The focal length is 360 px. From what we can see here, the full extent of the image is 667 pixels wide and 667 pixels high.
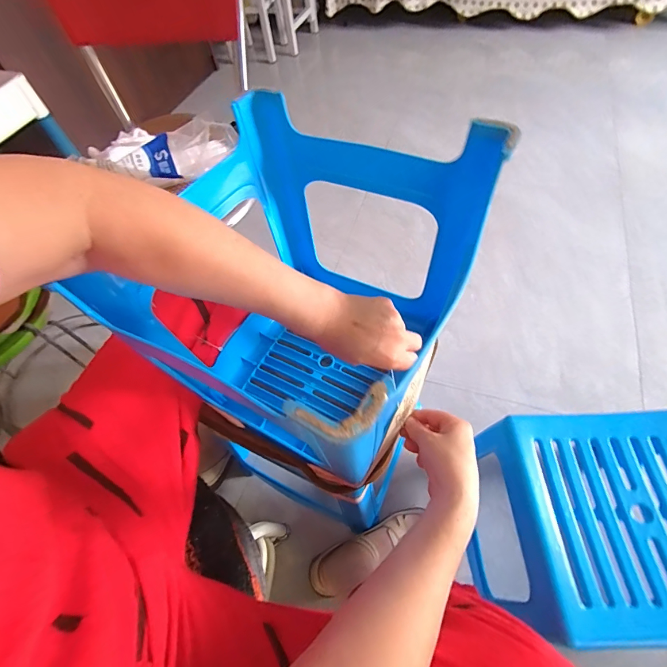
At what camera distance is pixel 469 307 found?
3.193ft

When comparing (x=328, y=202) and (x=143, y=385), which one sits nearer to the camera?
(x=143, y=385)

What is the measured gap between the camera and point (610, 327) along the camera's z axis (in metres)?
0.920

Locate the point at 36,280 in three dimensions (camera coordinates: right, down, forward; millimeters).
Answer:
(-204, -36, 248)

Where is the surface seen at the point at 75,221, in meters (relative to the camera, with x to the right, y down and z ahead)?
(-0.177, -0.077, 0.249)

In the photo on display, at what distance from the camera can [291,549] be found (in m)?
0.735

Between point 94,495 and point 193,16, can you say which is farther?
point 193,16

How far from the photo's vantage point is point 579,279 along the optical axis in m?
0.998

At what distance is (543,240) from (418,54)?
146.4 centimetres

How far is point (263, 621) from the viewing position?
1.178ft

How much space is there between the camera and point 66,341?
1.087 metres

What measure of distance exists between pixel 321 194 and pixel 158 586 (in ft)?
3.771

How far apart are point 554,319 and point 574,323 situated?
4.9cm

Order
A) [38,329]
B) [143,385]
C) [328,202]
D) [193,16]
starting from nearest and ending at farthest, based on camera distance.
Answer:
[143,385] → [193,16] → [38,329] → [328,202]

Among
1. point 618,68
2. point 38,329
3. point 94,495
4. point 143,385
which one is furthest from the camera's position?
point 618,68

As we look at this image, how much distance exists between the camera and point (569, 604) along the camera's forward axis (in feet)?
1.314

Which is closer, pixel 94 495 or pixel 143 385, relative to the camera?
pixel 94 495

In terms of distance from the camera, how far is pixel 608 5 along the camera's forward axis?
166.9 cm

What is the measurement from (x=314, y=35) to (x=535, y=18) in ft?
3.742

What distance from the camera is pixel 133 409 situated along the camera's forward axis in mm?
451

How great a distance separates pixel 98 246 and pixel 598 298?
1121 millimetres

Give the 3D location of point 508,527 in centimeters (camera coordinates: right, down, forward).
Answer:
(33.3, 37.1, 69.1)

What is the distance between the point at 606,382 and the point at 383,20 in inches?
83.75
